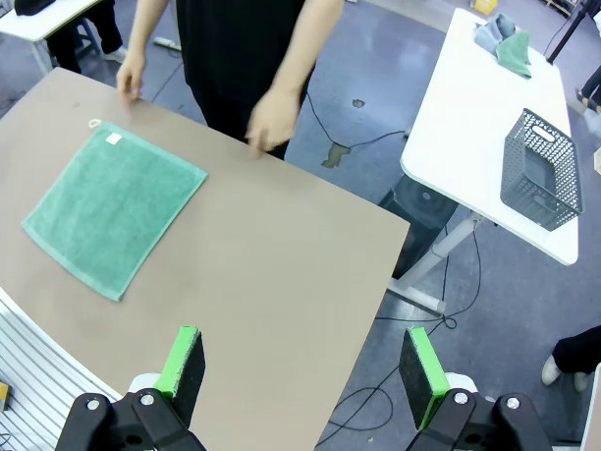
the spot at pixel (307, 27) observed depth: 25 in
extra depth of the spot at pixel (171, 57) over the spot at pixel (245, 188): 59 in
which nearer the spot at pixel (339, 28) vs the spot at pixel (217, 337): the spot at pixel (217, 337)
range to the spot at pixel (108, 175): 29 in
